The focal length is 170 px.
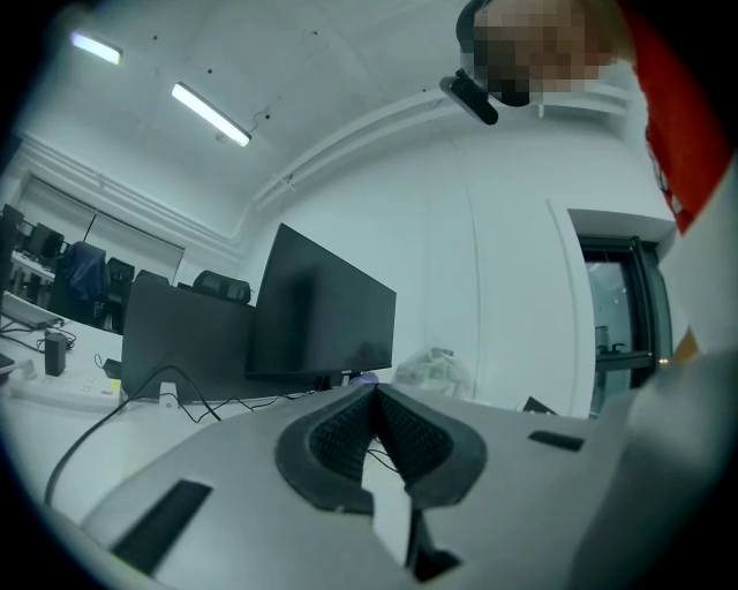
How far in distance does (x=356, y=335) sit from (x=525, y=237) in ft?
3.492

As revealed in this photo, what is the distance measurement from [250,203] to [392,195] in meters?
2.702

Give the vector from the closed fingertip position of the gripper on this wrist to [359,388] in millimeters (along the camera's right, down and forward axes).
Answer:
(-15, 6, -8)

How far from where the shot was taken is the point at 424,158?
1.308 meters

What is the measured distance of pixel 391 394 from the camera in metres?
0.094

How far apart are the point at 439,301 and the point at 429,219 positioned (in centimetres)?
59.6

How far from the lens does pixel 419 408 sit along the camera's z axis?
0.073 m

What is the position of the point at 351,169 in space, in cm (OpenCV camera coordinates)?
(-22.7, -153.3, 184.2)

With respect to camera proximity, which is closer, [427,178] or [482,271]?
[482,271]

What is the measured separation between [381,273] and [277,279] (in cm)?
89.9

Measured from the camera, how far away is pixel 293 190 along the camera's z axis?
7.552 feet

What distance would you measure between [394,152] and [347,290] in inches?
72.06

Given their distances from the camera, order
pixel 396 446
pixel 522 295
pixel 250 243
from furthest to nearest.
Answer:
pixel 250 243, pixel 522 295, pixel 396 446

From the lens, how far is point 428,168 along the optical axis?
1.254 metres

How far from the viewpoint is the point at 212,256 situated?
249.8 centimetres

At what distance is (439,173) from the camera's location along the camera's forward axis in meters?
1.182

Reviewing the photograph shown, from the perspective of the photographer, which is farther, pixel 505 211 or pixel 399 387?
pixel 505 211

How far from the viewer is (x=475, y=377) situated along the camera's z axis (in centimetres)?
74.9

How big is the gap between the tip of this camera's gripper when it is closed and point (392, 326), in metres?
0.704

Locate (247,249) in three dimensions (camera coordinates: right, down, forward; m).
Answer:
(-2.299, -0.862, 2.813)

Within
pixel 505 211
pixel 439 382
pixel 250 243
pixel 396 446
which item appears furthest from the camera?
pixel 250 243

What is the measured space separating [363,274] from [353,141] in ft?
5.894

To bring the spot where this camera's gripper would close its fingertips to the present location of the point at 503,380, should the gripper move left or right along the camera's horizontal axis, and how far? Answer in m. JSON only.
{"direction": "right", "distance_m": 0.645}

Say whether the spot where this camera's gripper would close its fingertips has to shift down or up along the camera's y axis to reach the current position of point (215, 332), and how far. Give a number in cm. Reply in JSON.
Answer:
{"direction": "down", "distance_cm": 3.0}

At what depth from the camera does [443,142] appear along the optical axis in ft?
4.121

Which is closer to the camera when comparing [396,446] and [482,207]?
[396,446]

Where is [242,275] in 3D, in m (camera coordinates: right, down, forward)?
(-2.322, -0.352, 2.752)
